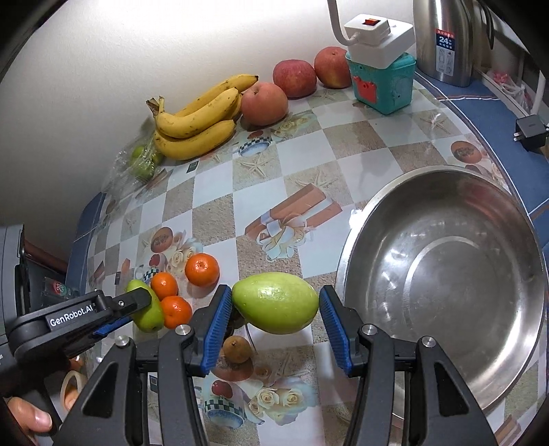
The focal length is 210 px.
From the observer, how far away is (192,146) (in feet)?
1.011

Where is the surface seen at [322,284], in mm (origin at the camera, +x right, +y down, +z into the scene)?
(44, 44, 184)

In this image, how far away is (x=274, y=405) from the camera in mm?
150

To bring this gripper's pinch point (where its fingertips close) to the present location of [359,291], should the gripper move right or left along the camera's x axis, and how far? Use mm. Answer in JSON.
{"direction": "right", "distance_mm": 67}

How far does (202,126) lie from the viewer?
289 mm

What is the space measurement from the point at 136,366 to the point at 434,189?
0.809 feet

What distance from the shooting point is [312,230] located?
0.676ft

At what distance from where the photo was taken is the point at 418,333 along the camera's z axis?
13.3 centimetres

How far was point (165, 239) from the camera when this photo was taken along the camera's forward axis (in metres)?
0.283

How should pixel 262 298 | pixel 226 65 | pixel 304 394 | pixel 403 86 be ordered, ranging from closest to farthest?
pixel 262 298
pixel 304 394
pixel 403 86
pixel 226 65

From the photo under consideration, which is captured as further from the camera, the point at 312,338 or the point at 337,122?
the point at 337,122

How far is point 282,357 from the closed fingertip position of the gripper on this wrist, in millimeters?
84

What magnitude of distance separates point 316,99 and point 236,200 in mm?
217

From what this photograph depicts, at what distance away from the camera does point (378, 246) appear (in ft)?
0.550

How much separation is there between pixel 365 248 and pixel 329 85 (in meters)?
0.292

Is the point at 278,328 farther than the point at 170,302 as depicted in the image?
No

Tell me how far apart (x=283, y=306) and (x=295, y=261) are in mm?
92

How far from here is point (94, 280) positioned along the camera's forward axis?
1.106ft

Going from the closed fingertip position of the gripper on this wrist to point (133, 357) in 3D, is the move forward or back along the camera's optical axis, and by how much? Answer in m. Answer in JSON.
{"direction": "back", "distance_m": 0.074}

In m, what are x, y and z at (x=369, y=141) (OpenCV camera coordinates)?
(0.117, -0.116, 0.220)

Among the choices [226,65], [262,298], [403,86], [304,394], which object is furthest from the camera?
[226,65]

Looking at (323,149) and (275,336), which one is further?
(323,149)

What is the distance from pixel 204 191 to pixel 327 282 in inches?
8.12

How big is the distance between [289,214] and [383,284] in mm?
119

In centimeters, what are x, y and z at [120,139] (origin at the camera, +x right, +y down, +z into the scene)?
(-39.4, -25.0, 39.6)

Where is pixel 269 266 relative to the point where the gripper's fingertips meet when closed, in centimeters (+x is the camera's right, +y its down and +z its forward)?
(-0.5, -0.6, 7.9)

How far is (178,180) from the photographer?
0.320m
